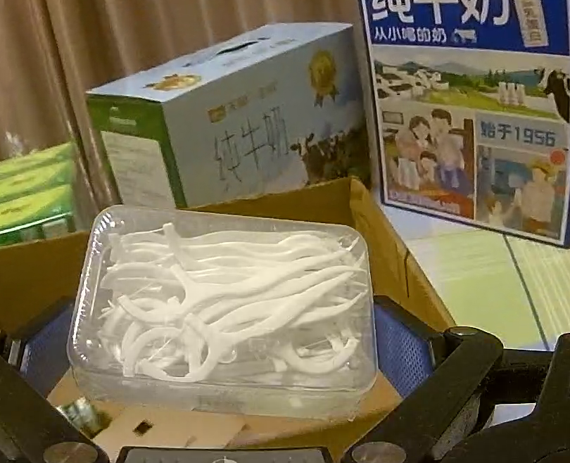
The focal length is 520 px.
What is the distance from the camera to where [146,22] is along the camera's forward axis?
1.338 meters

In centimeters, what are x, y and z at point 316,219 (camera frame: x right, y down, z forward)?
(2.3, -0.9, 39.5)

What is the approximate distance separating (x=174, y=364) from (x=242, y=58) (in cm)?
40.5

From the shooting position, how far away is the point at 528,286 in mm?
438

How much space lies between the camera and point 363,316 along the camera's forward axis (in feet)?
0.409

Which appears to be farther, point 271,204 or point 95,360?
point 271,204

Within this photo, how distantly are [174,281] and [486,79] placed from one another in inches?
16.14

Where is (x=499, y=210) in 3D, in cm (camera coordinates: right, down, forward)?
(21.8, -1.8, 50.2)

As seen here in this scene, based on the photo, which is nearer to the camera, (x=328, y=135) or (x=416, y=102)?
(x=416, y=102)

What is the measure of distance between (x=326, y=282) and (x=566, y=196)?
40.7cm

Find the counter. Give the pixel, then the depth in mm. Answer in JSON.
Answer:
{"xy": [507, 273], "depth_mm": 460}

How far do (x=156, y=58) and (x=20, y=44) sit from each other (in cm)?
43.2

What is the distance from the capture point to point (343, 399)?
0.376 feet

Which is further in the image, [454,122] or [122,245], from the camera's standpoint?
[454,122]

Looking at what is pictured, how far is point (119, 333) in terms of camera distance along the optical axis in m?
0.116

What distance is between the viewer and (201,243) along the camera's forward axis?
0.441 ft

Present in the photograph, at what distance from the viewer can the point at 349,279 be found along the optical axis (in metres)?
0.131

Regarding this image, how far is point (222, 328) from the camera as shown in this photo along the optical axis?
0.391ft
